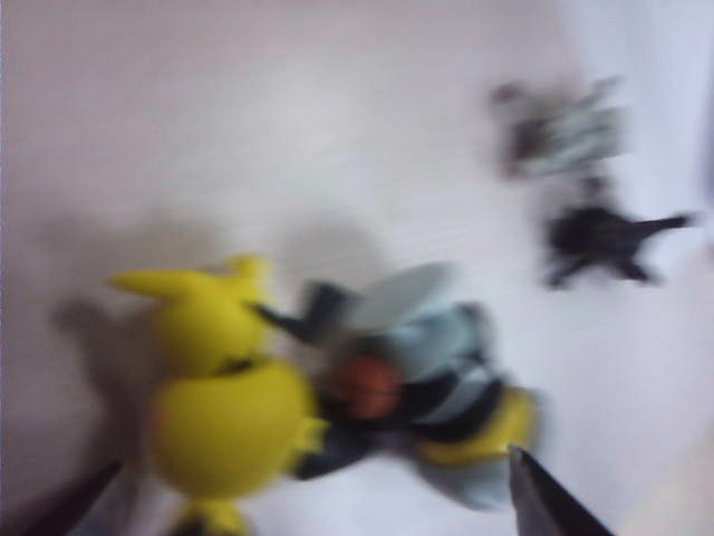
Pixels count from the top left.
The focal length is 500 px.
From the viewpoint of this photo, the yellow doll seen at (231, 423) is 9 cm away.
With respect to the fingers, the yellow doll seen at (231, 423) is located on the left.
